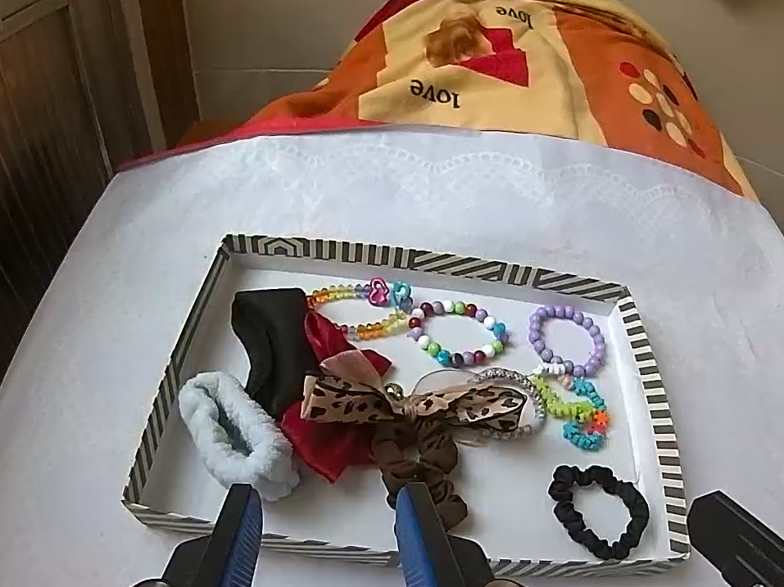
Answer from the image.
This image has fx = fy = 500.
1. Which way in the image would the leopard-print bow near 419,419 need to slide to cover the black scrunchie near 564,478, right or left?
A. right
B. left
A.
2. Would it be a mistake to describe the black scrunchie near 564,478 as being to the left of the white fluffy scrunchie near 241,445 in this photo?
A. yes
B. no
A.
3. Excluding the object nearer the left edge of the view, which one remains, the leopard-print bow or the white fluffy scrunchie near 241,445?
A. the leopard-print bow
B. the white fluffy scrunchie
A.
